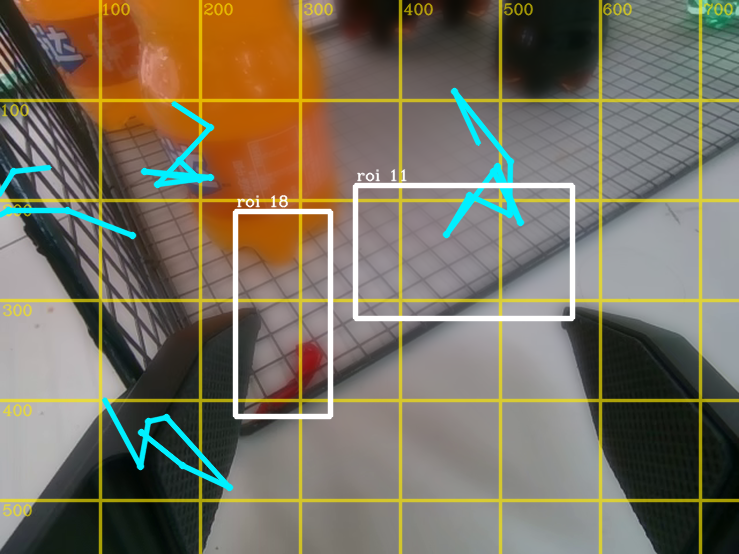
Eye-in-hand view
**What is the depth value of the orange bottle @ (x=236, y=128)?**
151mm

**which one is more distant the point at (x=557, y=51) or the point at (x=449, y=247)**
the point at (x=557, y=51)

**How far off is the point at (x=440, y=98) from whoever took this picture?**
277mm

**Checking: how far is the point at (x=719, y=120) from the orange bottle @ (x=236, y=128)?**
257mm

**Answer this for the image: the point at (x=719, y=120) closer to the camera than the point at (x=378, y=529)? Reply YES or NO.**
NO

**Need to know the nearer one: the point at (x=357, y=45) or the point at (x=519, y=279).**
the point at (x=519, y=279)

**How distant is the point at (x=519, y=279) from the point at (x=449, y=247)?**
33mm

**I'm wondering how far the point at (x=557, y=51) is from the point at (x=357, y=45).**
146mm

